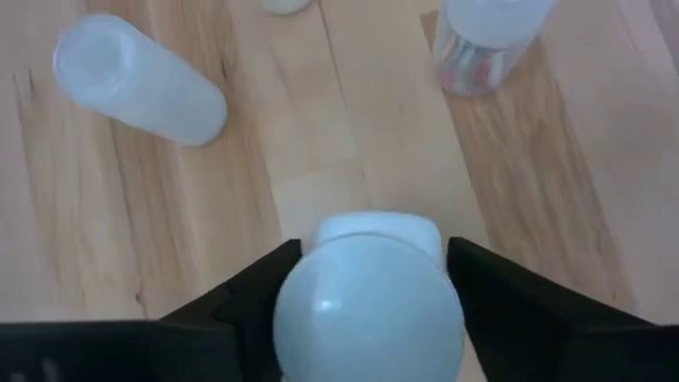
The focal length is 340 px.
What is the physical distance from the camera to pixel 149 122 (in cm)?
12.8

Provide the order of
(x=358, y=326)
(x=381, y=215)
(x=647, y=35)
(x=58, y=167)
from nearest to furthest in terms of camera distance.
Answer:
(x=358, y=326), (x=381, y=215), (x=647, y=35), (x=58, y=167)

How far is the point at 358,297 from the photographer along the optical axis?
0.068 m

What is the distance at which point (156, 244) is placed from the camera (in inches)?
6.64

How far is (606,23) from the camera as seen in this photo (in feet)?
0.472

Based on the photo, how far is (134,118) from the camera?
0.123m

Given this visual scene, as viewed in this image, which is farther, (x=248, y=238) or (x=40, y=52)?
(x=40, y=52)

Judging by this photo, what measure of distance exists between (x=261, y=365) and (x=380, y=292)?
0.095 ft

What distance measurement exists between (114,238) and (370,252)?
160mm

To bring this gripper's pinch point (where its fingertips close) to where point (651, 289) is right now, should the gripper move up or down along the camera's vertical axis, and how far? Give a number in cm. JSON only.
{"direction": "down", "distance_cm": 1.8}

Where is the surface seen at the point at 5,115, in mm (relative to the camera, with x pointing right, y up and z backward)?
(-188, 44, -190)

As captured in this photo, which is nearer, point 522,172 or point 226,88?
point 522,172

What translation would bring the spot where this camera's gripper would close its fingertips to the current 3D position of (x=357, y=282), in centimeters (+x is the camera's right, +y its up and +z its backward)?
(-0.7, 0.2, 4.1)

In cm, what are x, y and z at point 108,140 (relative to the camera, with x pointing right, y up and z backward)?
(-12.2, 2.8, -17.8)

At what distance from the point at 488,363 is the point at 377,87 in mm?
119

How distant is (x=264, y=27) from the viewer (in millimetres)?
169

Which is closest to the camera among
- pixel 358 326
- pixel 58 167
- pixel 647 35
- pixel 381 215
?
pixel 358 326

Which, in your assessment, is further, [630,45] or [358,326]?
[630,45]

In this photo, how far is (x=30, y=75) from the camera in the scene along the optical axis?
0.621 feet

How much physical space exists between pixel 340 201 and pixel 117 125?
125mm

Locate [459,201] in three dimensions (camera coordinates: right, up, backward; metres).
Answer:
(0.050, -0.003, -0.148)

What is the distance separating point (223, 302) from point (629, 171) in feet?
0.524

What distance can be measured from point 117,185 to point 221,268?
72mm

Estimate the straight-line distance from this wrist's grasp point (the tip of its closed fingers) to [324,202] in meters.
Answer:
0.053

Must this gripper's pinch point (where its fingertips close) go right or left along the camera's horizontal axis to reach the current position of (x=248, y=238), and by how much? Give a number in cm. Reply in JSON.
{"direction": "left", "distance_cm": 5.4}

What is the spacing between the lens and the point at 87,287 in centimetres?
17.3

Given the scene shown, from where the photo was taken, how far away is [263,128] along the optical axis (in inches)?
6.48
